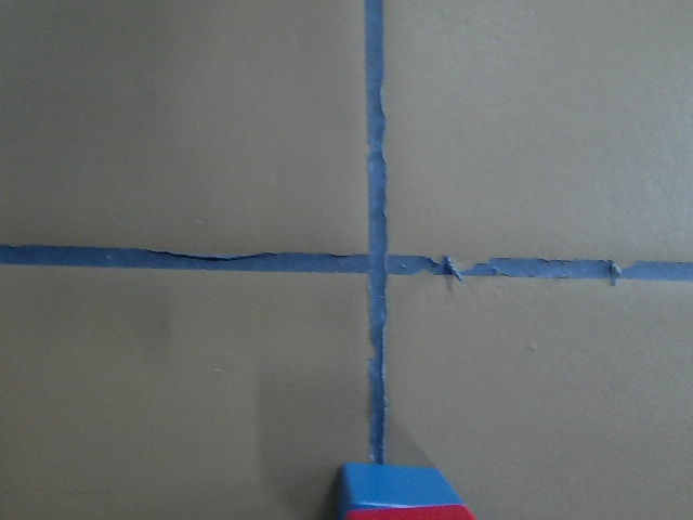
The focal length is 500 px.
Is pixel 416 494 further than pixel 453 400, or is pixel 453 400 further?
pixel 453 400

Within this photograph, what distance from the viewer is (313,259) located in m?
0.259

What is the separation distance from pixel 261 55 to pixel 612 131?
192 mm

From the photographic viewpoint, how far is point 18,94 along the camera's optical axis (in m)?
0.256

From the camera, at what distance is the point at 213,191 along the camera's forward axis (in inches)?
10.16

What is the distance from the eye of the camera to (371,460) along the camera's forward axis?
0.832 ft

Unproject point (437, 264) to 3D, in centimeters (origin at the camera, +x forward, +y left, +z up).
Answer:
(26.2, -4.7, -0.1)

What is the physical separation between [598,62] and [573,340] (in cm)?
15.2

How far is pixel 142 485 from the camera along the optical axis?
24.6 centimetres

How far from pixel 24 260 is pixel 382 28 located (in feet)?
0.719

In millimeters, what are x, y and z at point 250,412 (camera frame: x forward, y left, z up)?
(252, 48, -75)

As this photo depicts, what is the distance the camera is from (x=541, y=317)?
0.263 meters

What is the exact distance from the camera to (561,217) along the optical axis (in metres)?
0.267

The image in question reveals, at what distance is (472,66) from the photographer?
0.270 m

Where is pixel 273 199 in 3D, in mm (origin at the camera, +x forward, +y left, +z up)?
(259, 38, 33)

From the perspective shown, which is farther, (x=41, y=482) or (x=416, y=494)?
(x=41, y=482)

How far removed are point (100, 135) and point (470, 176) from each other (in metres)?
0.192

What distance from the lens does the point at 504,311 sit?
262 millimetres

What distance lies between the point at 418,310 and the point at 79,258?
17.3 centimetres

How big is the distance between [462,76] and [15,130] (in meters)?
0.233

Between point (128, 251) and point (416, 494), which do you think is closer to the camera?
point (416, 494)
